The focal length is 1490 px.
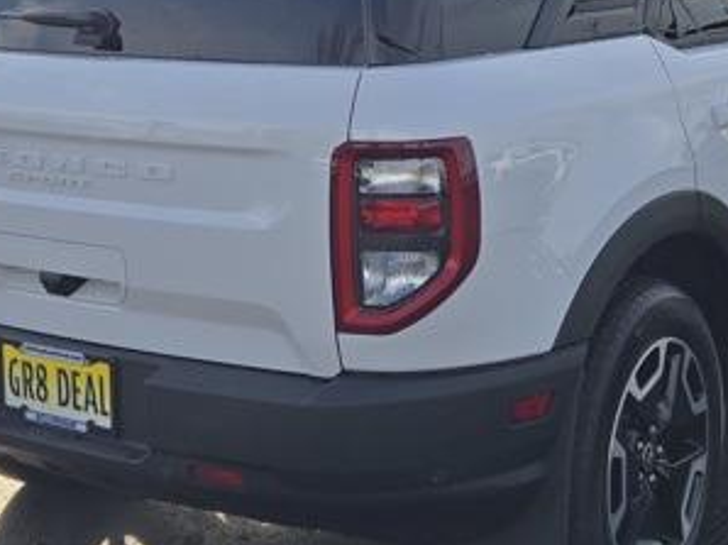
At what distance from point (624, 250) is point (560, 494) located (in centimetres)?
52

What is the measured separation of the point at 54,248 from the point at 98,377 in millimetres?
284

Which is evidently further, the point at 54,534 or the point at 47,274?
the point at 54,534

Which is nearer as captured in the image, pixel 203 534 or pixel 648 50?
pixel 648 50

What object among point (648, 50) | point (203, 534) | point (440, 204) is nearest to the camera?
point (440, 204)

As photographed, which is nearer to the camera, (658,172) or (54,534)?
(658,172)

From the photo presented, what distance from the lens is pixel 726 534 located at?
3.87m

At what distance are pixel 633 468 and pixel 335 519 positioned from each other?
801 mm

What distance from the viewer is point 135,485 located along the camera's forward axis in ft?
10.2

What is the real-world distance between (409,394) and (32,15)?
3.94 ft

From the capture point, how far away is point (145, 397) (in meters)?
3.02

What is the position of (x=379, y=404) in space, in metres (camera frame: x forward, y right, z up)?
(2.82, 0.03, -0.25)

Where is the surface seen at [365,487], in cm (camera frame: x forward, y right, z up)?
(289, 0, -41)

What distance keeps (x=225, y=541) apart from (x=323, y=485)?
1100mm

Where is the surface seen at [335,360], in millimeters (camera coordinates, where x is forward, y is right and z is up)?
(2862, -53, -166)

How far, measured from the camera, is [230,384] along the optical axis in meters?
2.92

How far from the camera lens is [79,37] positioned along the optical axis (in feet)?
10.3

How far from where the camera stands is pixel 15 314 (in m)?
3.25

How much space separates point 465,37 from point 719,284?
111 centimetres

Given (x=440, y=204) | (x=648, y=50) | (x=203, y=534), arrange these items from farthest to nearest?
(x=203, y=534), (x=648, y=50), (x=440, y=204)

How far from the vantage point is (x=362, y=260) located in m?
2.80

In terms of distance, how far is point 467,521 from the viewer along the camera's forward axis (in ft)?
9.86

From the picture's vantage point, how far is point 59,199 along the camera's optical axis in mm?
3095
